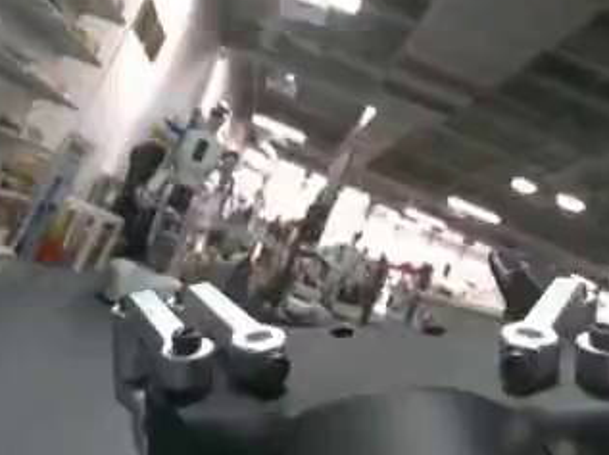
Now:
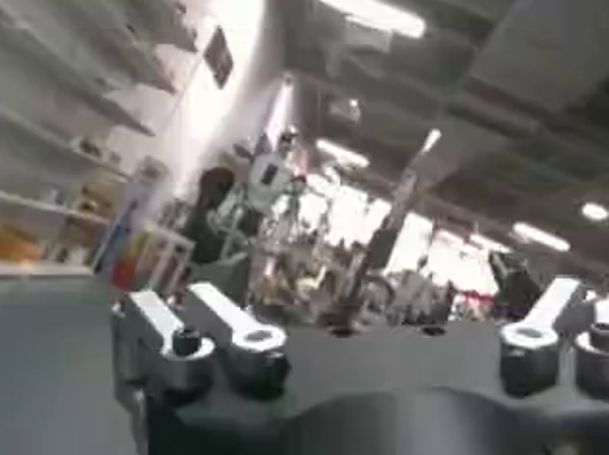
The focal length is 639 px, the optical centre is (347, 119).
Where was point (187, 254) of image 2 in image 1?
[116, 231]
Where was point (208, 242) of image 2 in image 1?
[136, 218]
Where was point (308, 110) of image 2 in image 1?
[243, 85]
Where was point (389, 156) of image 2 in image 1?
[324, 131]
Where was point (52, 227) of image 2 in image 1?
out of view
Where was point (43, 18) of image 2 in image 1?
out of view
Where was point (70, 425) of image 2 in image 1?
out of view
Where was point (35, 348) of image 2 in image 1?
out of view
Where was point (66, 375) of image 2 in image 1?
out of view
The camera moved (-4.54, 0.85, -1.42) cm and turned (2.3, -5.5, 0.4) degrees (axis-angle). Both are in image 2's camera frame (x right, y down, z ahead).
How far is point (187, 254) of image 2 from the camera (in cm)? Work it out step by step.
In image 1: (116, 231)
Lens distortion: small
With the camera's turn undone = (116, 231) rotated by (-2.3, 5.5, -0.4) degrees = (183, 255)
Disparity in x = 183 - 187 = -4 px, too small to triangulate
Estimated depth ≈ 623.3 cm
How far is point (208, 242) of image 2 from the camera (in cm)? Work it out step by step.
In image 1: (136, 218)
Lens distortion: small
With the camera's turn undone = (136, 218) rotated by (-2.3, 5.5, -0.4) degrees = (202, 243)
Disparity in x = 202 - 208 = -6 px, too small to triangulate
Estimated depth ≈ 597.1 cm
